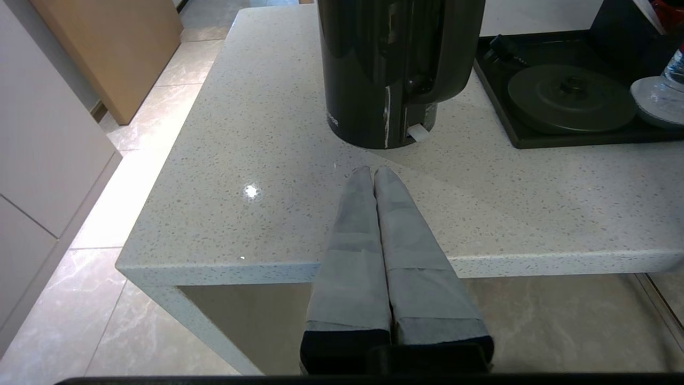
The kettle at (398,70) has a depth from the camera of 32.0 centimeters.
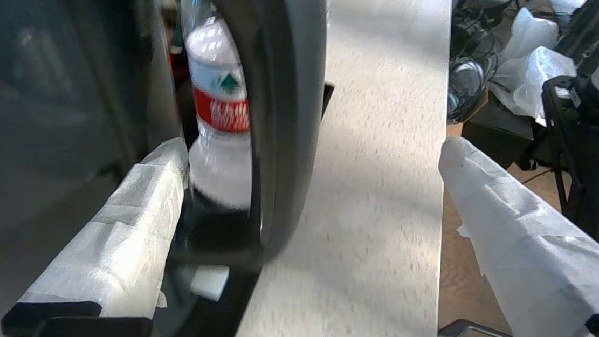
Point (548,62) has a depth from the camera of 122.2 centimeters.
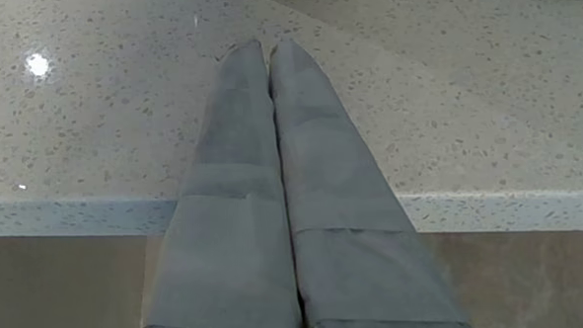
Point (534,148) has a depth from the camera of 34.2 centimeters.
